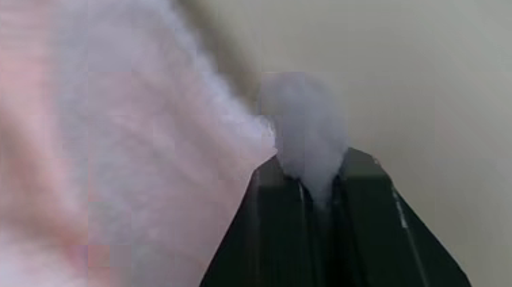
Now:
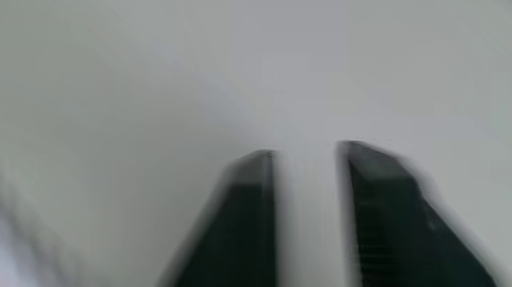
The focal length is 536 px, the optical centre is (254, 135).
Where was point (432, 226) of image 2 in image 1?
on the gripper
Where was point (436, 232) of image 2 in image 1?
on the gripper
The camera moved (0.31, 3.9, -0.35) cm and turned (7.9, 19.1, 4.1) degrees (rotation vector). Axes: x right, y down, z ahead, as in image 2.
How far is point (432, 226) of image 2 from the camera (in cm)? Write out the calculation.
Match in image 1: it moves with the camera, so can't triangulate
Depth by eye ≈ 7.1 cm
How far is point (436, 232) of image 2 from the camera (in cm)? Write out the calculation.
Match in image 1: it moves with the camera, so can't triangulate
Depth by eye ≈ 7.0 cm
